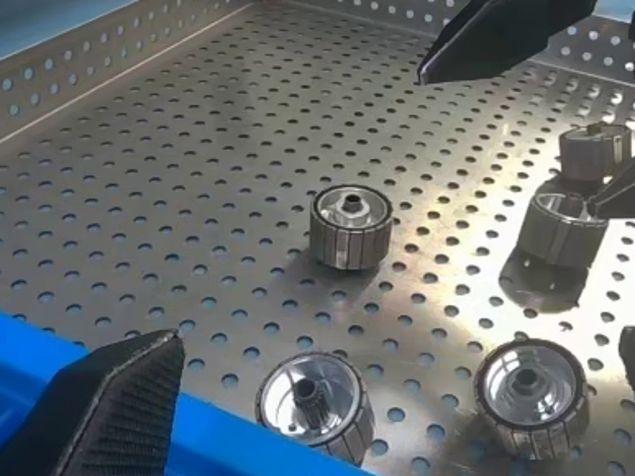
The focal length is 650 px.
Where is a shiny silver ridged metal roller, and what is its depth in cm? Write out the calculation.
Location: (351, 217)
Opposite edges: (310, 228), (391, 228)
Apparent span = 391 - 310 = 81 px
Physical span ~ 3.4 cm
Depth = focal length * physical span / apparent span = 650 * 3.4 / 81 = 27.3 cm
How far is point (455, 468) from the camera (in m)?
0.214
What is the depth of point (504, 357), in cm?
22.0
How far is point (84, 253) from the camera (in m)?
0.291
